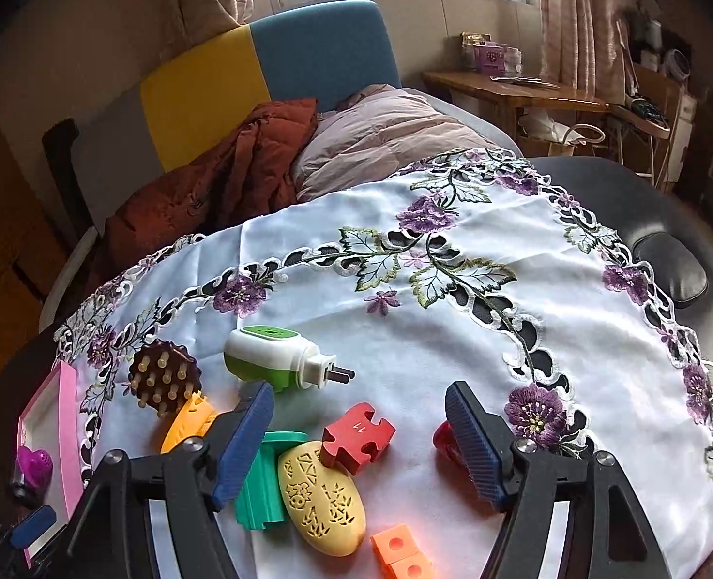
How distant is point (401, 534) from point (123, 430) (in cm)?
26.0

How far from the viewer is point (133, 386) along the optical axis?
0.567ft

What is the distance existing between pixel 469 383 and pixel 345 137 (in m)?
0.478

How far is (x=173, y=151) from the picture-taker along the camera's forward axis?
0.689 metres

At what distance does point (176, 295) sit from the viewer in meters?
0.305

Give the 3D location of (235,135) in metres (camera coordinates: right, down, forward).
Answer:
(-0.280, -0.364, 0.589)

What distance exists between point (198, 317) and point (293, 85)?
0.714 meters

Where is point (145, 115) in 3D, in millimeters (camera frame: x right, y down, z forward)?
(-628, -533, 609)

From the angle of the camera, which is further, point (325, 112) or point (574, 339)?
point (325, 112)

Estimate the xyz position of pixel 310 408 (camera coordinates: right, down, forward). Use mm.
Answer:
(-33, 84, 197)

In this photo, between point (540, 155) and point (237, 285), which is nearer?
point (237, 285)

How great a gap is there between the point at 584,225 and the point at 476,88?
2.058 ft

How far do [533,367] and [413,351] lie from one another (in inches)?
3.60

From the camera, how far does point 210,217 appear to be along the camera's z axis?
1.823 feet

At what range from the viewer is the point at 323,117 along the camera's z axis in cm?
69.1

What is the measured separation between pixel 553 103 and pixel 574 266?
0.702 metres

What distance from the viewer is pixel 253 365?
0.181 metres

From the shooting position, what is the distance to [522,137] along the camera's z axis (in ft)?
2.415

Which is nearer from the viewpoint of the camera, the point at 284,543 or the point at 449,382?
the point at 284,543

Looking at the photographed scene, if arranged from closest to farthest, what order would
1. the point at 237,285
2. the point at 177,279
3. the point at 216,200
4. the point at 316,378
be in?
the point at 316,378 → the point at 237,285 → the point at 177,279 → the point at 216,200

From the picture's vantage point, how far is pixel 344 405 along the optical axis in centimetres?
19.4

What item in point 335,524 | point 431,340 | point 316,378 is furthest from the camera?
point 431,340

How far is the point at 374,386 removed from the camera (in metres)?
0.200
